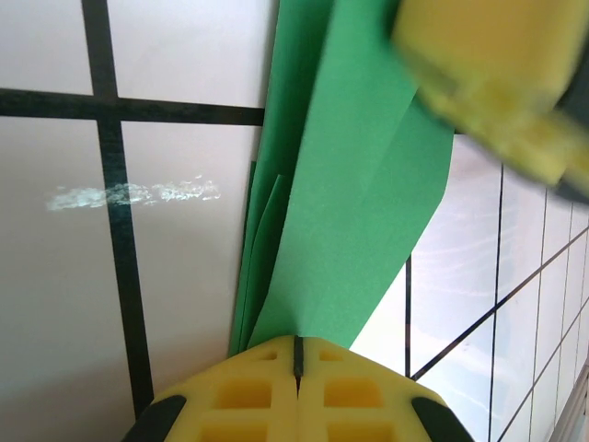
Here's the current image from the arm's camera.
### how far away is the green layers @ x=359, y=184 from the camera in this shot
97 mm

### What distance separates the spot at x=149, y=298 from the camera?
70 mm

### Please identify which of the spot at x=98, y=256 and the spot at x=449, y=102 is nearest the camera.
The spot at x=98, y=256

